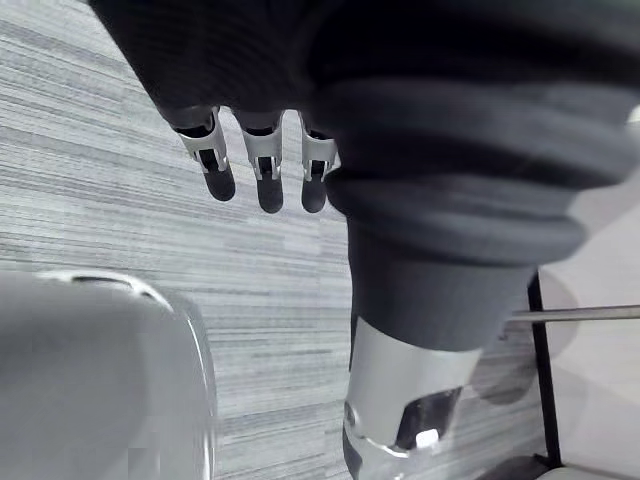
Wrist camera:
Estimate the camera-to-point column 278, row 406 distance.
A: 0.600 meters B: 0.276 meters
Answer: A: 0.600 meters
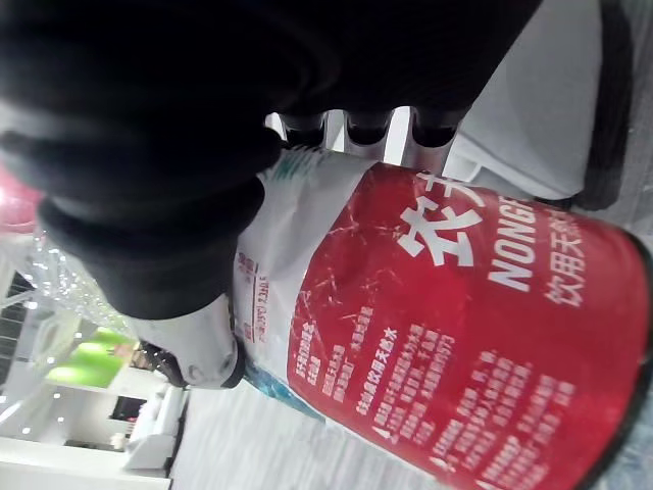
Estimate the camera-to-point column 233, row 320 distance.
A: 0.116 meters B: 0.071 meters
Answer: B: 0.071 meters
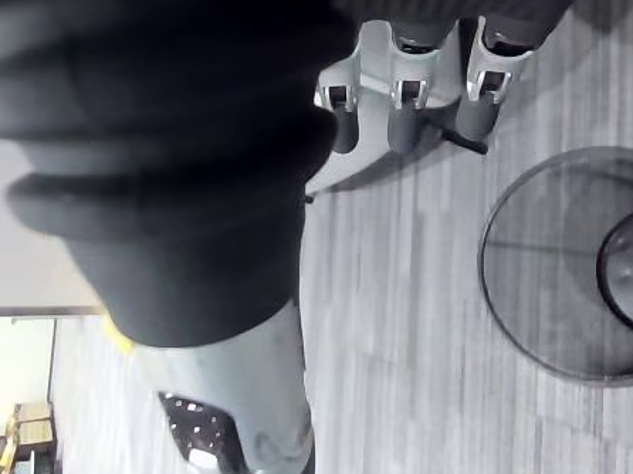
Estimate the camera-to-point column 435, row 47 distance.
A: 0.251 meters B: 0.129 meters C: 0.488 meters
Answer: B: 0.129 meters
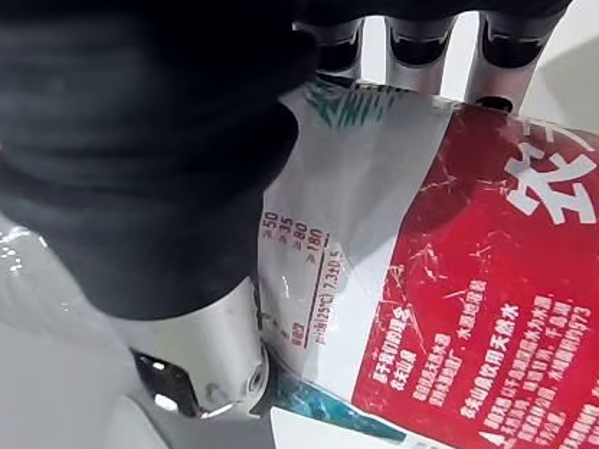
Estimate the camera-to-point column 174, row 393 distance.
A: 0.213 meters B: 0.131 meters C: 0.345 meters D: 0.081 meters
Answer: D: 0.081 meters
